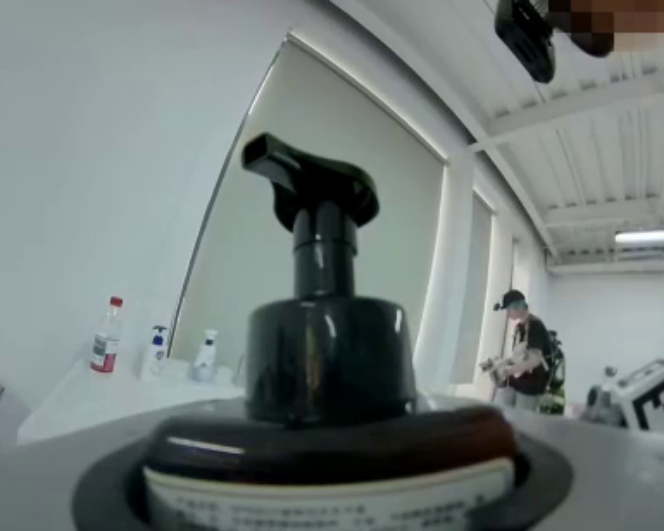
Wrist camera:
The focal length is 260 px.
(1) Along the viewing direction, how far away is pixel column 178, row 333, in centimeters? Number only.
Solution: 91.8
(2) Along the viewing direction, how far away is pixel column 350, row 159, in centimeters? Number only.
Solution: 143.5
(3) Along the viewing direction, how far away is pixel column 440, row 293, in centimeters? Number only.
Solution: 176.9
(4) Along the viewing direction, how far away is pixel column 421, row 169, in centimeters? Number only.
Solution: 182.1
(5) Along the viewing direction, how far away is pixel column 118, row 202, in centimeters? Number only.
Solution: 66.1
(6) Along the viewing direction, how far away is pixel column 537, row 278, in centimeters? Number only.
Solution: 308.0
